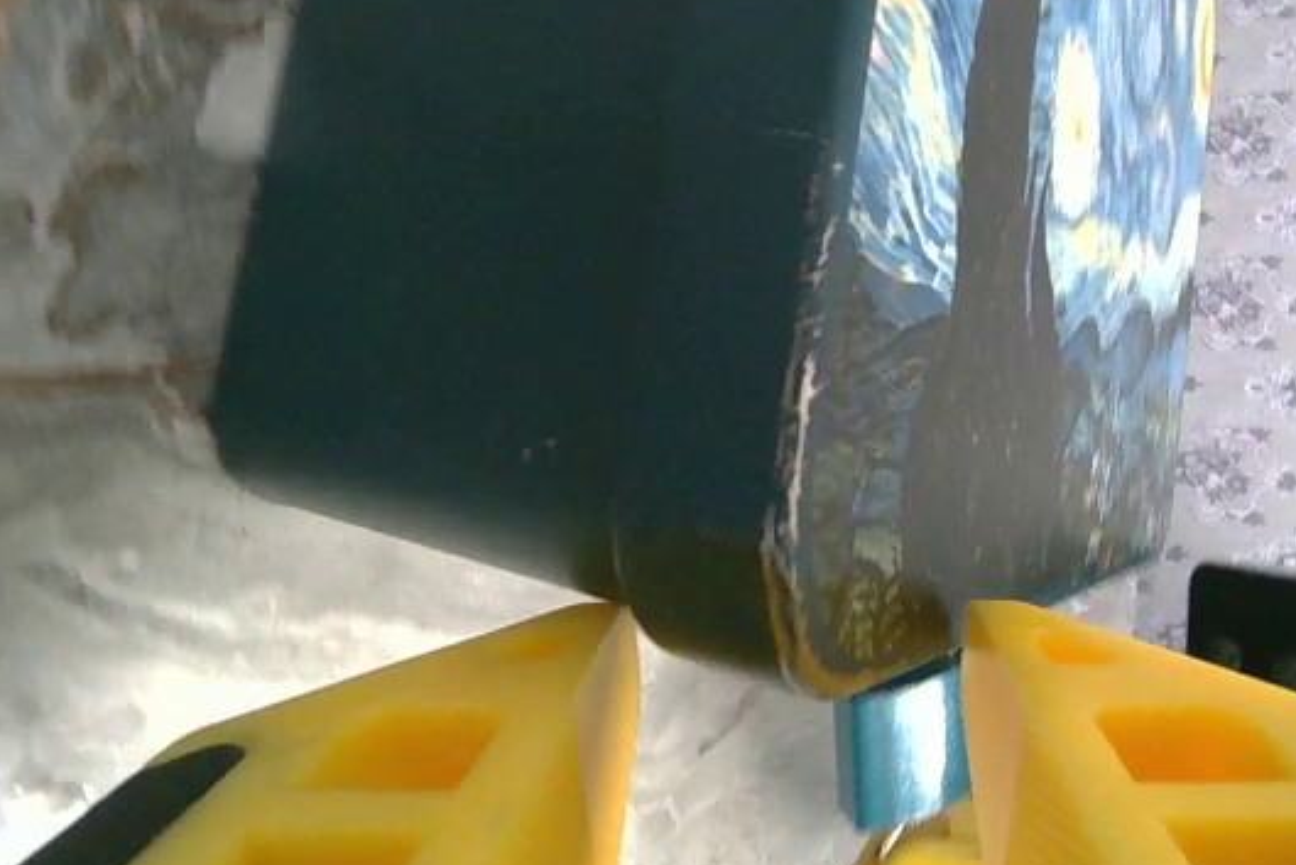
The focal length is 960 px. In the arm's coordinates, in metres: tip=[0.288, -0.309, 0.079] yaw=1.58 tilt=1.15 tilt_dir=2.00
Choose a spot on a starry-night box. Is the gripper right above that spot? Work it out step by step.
Starry-night box: pixel (726, 148)
Where the gripper would land: (351, 548)
Offset right in the image ≈ -0.020 m (measured in the arm's xy plane; from this camera angle, the point appears right of the landing spot)
Offset up in the image ≈ 0.046 m
Image right, in the arm's axes = (cos(yaw), sin(yaw)) = (cos(1.58), sin(1.58)) = (-0.009, 1.000)
Image up, in the arm's axes = (-sin(yaw), cos(yaw)) = (-1.000, -0.009)
Move = offset right × image right + offset up × image up = -0.020 × (-0.009, 1.000) + 0.046 × (-1.000, -0.009) = (-0.046, -0.020) m
New position = tip + move = (0.288, -0.309) + (-0.046, -0.020) = (0.242, -0.329) m
Length of the move = √((-0.046)² + (-0.020)²) = 0.050 m
Lined up (within 0.02 m)? 0.050 ≥ 0.02, so no
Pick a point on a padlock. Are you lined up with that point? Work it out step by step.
Padlock: pixel (897, 746)
Where the gripper would land: (351, 548)
Offset right in the image ≈ 0.044 m
Offset up in the image ≈ -0.033 m
Image right, in the arm's axes = (cos(yaw), sin(yaw)) = (cos(1.58), sin(1.58)) = (-0.009, 1.000)
Image up, in the arm's axes = (-sin(yaw), cos(yaw)) = (-1.000, -0.009)
Move = offset right × image right + offset up × image up = 0.044 × (-0.009, 1.000) + (-0.033) × (-1.000, -0.009) = (0.033, 0.044) m
New position = tip + move = (0.288, -0.309) + (0.033, 0.044) = (0.321, -0.265) m
Length of the move = √(0.033² + 0.044²) = 0.055 m
Lined up (within 0.02 m)? 0.055 ≥ 0.02, so no
